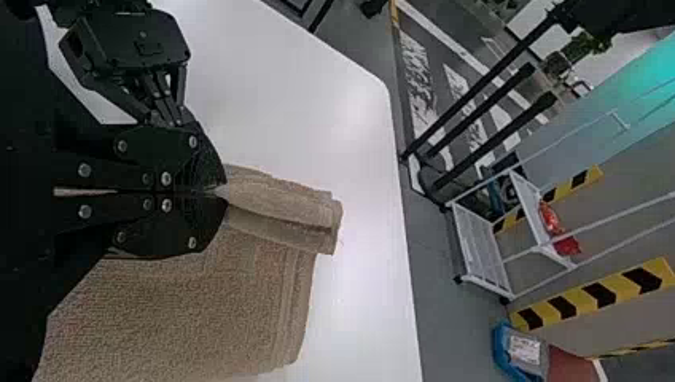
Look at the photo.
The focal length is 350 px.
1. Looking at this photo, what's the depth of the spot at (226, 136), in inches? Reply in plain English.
The spot at (226, 136) is at a depth of 17.0 in.
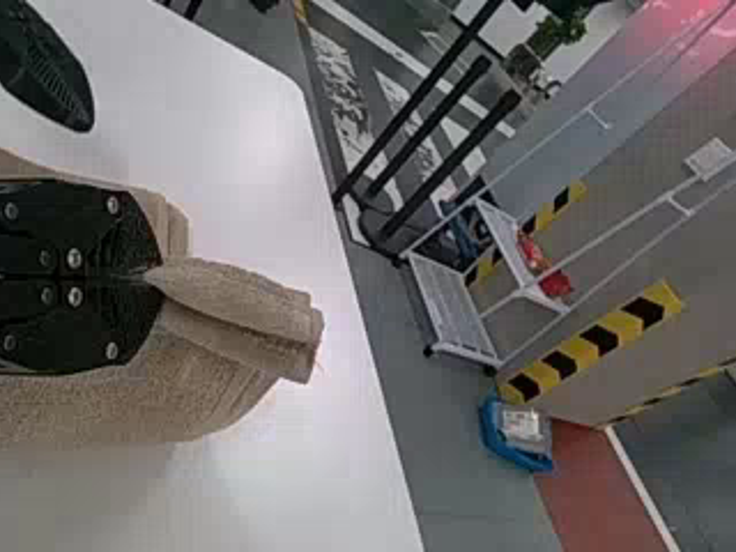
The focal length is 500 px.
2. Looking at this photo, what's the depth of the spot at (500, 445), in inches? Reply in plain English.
The spot at (500, 445) is at a depth of 76.5 in.
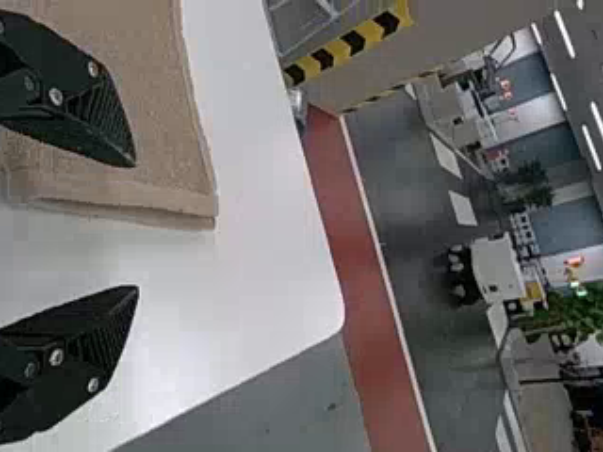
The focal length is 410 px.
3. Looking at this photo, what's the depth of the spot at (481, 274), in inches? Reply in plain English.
The spot at (481, 274) is at a depth of 184.5 in.
